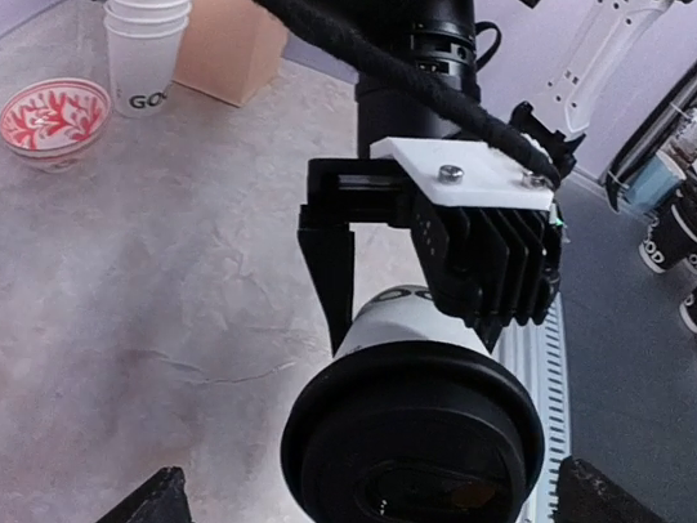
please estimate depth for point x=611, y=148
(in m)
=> 0.695
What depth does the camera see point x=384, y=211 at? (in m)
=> 0.187
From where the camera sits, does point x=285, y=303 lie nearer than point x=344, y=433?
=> No
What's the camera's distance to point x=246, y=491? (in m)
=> 0.278
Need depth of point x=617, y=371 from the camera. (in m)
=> 0.460
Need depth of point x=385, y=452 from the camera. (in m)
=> 0.119
